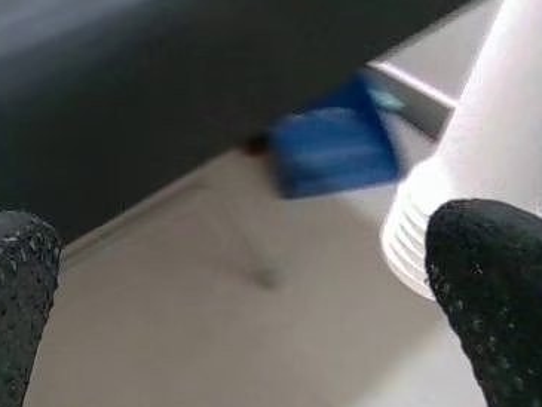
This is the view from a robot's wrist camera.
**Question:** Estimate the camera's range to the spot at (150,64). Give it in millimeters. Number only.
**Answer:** 236

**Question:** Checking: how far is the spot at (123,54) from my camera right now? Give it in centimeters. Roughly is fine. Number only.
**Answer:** 22

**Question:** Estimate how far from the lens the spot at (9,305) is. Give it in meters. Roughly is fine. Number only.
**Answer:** 0.07

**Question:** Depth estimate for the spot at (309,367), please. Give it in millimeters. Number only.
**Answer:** 890

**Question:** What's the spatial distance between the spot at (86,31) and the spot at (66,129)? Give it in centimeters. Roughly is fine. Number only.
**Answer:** 4

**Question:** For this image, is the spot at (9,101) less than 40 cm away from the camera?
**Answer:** Yes.

